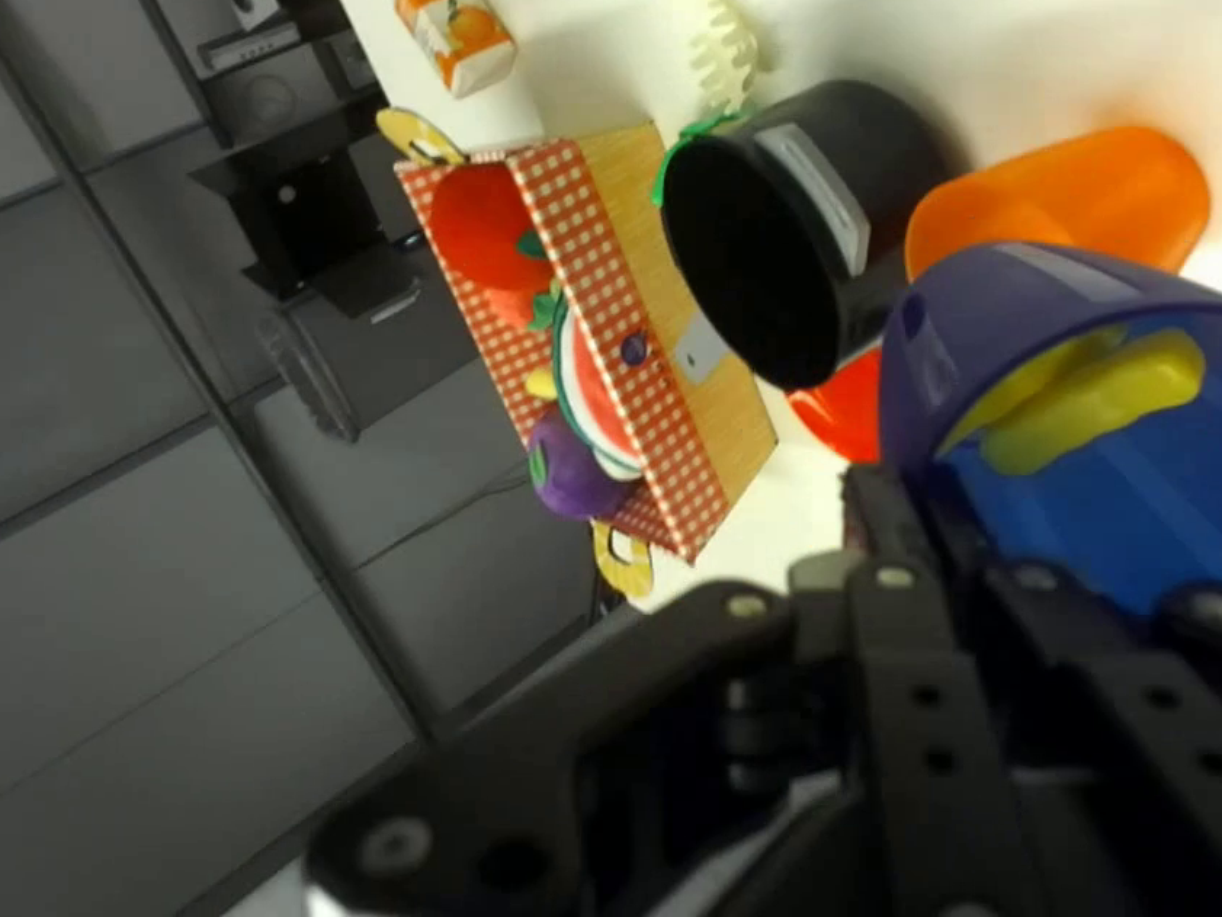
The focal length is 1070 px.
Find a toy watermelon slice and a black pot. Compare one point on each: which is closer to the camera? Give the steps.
Toy watermelon slice: pixel (597, 409), depth ~ 60.2 cm
Black pot: pixel (897, 169), depth ~ 40.2 cm
Depths: 40.2 < 60.2
Closer: black pot
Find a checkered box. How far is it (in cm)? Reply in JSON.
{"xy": [658, 438], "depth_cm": 60.4}
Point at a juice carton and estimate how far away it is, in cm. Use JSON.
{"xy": [455, 23], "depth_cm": 66.6}
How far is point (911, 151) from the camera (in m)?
0.412
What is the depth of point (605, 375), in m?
0.578
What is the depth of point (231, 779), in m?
2.809
